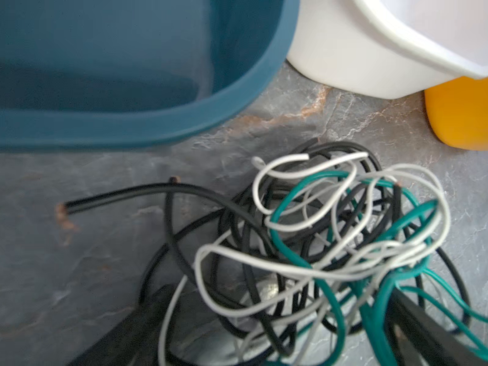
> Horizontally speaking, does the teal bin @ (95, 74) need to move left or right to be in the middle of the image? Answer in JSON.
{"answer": "right"}
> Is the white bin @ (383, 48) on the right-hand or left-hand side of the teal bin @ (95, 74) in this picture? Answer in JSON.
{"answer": "right"}
